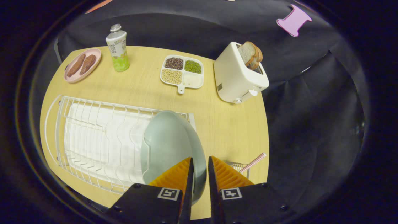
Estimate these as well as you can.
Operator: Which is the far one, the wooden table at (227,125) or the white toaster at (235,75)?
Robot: The wooden table
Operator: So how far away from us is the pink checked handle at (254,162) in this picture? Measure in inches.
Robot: Roughly 9.0 in
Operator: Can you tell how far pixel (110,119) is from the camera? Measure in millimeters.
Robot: Roughly 259 mm
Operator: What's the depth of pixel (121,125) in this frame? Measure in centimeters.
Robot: Roughly 26.7 cm
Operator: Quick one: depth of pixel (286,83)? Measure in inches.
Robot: Roughly 26.1 in
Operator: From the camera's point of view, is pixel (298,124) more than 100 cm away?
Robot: No
